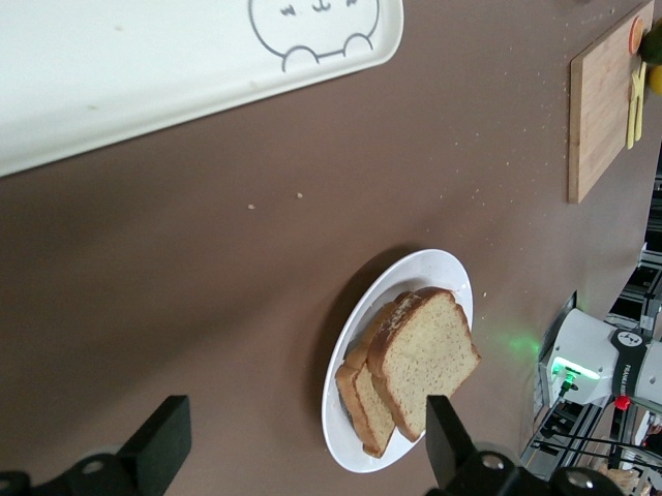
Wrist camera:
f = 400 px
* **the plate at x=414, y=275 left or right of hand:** right
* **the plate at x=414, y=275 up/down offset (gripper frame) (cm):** up 2.1
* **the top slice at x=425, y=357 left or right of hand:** right
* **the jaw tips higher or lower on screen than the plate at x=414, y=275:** lower
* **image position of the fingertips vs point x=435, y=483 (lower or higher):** higher
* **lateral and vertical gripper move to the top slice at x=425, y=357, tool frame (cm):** right 9.2 / down 4.8
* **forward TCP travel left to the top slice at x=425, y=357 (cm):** 19.1
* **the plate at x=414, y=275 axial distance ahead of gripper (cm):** 22.1
